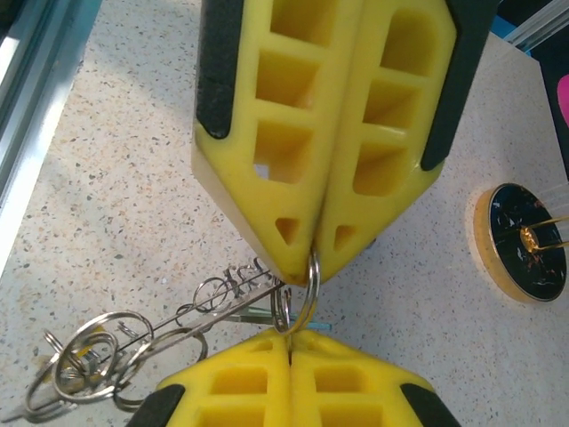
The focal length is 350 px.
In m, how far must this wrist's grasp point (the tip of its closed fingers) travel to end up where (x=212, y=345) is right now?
0.183

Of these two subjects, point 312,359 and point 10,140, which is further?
point 10,140

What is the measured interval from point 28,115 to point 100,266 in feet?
0.409

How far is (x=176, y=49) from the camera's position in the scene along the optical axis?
318mm

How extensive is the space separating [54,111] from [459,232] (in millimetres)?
424

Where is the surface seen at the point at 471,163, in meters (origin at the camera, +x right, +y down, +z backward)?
(0.252, -0.073, -0.469)

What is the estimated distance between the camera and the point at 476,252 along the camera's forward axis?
0.419 m

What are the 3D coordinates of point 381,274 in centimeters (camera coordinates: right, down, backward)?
(9.5, 5.7, -34.6)

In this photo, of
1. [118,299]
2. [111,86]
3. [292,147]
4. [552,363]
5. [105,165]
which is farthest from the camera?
[552,363]

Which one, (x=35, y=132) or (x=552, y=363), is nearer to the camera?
(x=35, y=132)

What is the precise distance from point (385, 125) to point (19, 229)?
251 mm

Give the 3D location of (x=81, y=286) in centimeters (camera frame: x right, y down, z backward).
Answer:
(-13.7, 4.7, -23.1)

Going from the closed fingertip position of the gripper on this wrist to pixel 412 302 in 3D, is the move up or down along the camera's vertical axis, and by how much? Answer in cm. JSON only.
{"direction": "down", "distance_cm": 5.1}

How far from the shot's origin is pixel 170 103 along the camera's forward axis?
0.982 ft

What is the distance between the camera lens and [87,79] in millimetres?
274

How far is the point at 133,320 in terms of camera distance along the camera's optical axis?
0.782ft

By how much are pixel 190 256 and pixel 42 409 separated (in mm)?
127

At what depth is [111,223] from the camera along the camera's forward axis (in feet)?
0.823

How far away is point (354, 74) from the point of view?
2.48 inches

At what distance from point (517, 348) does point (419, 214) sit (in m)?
0.195

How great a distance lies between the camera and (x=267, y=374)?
0.070 m

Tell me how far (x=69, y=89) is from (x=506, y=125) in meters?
0.585

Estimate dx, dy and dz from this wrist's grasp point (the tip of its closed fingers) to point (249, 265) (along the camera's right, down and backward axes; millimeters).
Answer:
(-31, 5, -193)

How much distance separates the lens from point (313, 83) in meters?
0.063

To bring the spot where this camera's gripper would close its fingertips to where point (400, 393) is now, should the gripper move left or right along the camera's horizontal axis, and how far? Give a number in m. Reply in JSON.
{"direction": "right", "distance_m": 0.019}

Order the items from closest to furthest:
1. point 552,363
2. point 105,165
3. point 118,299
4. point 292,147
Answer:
point 292,147
point 118,299
point 105,165
point 552,363

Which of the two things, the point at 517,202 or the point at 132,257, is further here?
the point at 517,202
